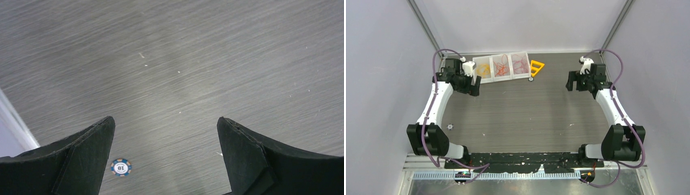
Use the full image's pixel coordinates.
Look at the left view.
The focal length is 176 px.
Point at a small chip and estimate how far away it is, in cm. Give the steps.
Location: (121, 167)
Opposite edges: (110, 167), (131, 167)
Span in the image = 131 − 110 = 21 px
True span ≈ 4.2 cm
Distance from the camera = focal length × true span ÷ span in the image = 176 × 4.2 ÷ 21 = 35.2 cm
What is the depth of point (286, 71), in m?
0.306
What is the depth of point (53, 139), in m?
0.324
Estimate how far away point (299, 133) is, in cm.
34.6
